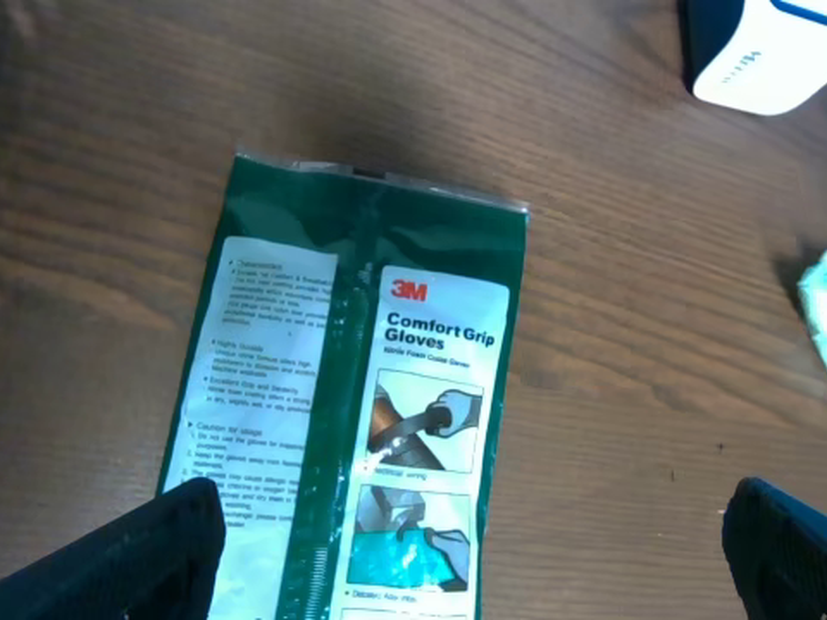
What about the packet at (340, 410), within 0.06 meters of the jaw tips? (yes/no) No.
How far is the white barcode scanner beyond where the jaws currently end, along the gripper axis in meters? 0.295 meters.
Lining up with the white barcode scanner — what's the left/right and up/down move for the gripper in meters? 0.179 meters right, 0.069 meters up.
